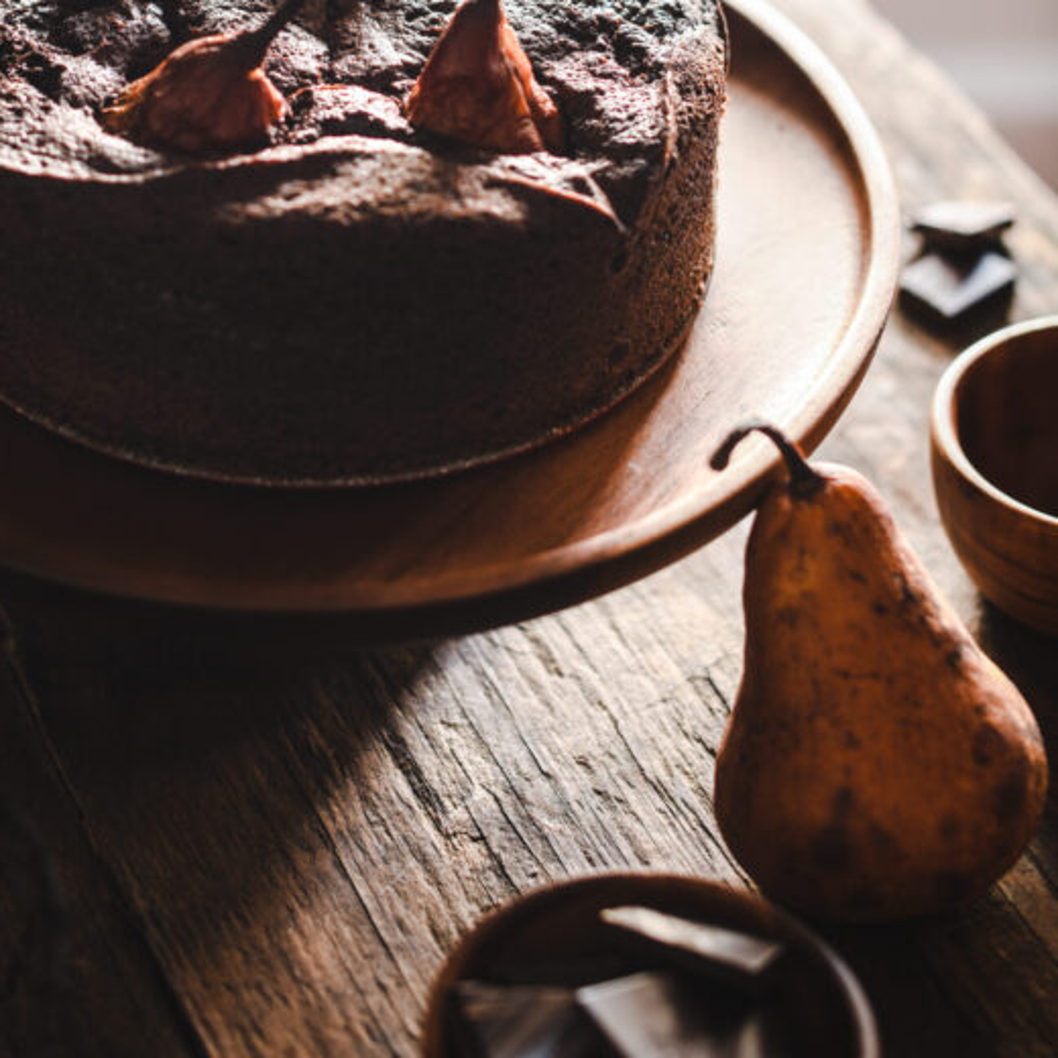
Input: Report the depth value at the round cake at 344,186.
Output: The depth is 72.1 cm.
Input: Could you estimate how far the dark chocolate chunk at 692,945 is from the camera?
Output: It's roughly 66.5 cm from the lens.
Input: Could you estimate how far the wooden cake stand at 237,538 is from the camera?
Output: Its depth is about 71.6 cm.
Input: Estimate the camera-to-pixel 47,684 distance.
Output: It's 80.0 cm away.
